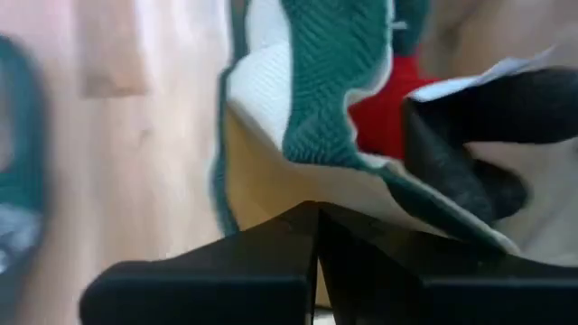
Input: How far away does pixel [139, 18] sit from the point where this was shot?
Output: 0.187 m
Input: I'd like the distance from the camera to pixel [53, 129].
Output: 0.170 m
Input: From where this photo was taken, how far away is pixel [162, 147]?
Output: 0.178 m
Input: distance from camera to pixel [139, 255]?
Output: 0.168 m
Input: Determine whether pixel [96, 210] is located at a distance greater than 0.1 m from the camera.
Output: Yes
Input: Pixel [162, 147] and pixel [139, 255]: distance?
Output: 0.065 m
